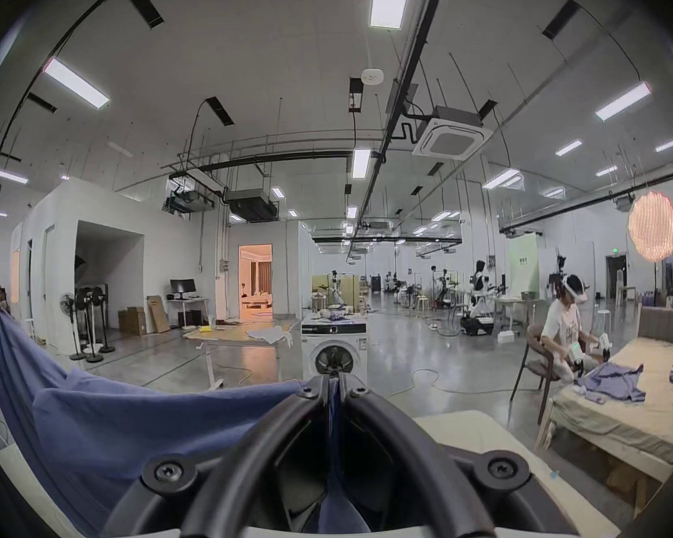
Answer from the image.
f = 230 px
(1) Tell me by how much point (179, 109) is farther from the camera than point (431, 121).
Solution: 1.30 m
(2) In this picture, how far from the camera is point (477, 195)?
Solution: 6.31 m
(3) Depth estimate for point (491, 236), please.
Solution: 6.14 m
(4) Depth reading at point (266, 293)?
Solution: 7.15 m
(5) Which is nearer in depth, point (167, 370) or point (329, 257)?
Solution: point (167, 370)
